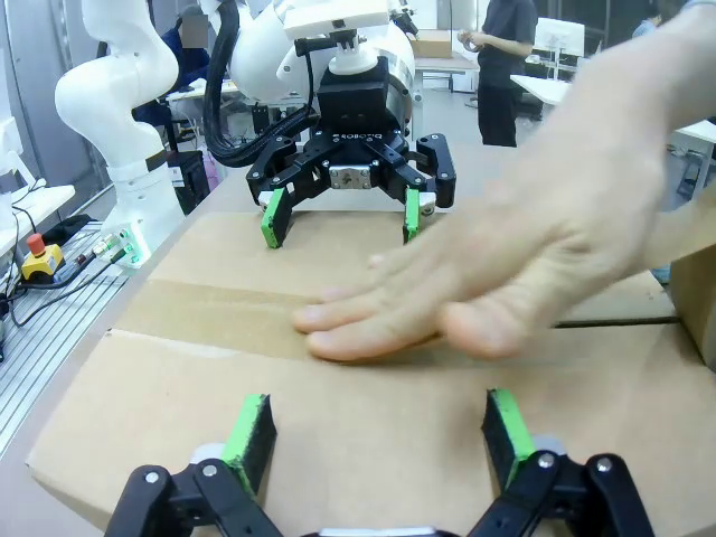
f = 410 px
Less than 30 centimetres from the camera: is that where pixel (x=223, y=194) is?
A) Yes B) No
B

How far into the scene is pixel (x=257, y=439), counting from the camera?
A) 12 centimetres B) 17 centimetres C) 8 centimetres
A

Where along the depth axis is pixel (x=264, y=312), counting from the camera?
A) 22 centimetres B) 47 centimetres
A

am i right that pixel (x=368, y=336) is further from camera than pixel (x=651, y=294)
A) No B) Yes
A

